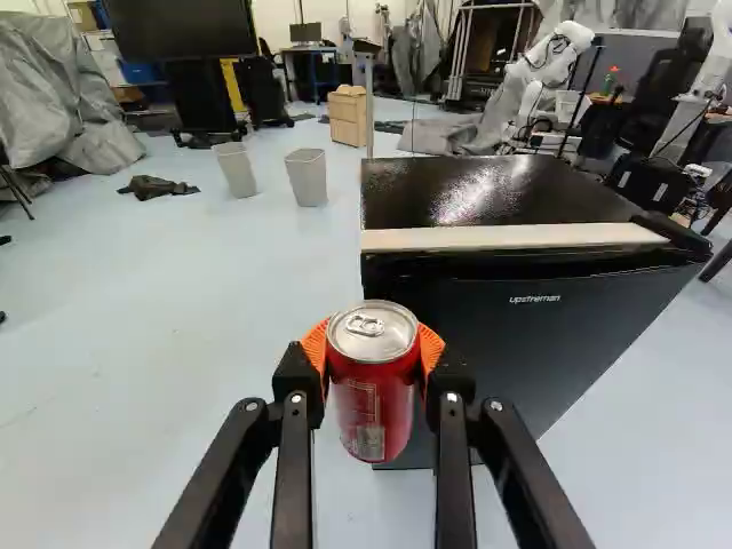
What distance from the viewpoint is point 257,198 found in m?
2.402

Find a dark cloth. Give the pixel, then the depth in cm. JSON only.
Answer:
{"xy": [158, 187], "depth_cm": 240.8}

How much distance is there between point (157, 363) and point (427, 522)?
1.185m

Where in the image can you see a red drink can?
(374, 395)

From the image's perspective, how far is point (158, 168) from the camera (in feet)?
9.923

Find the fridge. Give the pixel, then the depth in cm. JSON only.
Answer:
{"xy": [550, 331], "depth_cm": 43.2}

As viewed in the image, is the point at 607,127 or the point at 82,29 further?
the point at 82,29

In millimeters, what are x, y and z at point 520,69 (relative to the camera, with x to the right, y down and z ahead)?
(1056, -1608, 1990)

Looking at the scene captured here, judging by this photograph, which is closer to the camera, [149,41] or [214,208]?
[214,208]

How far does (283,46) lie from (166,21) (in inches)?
154.78

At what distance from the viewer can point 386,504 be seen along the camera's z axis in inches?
31.18

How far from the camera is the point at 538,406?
0.611m

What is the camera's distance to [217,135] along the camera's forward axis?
3700 mm

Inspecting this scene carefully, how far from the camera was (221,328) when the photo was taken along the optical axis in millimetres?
1285

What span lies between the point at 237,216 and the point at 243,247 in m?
0.489

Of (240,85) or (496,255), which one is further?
(240,85)

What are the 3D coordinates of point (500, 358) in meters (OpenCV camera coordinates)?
(0.211, 0.124, 0.472)

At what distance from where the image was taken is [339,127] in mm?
3521

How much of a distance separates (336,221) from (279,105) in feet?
11.256

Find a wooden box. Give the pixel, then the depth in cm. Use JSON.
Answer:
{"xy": [348, 117], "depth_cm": 332.6}

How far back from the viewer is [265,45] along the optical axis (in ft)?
17.610
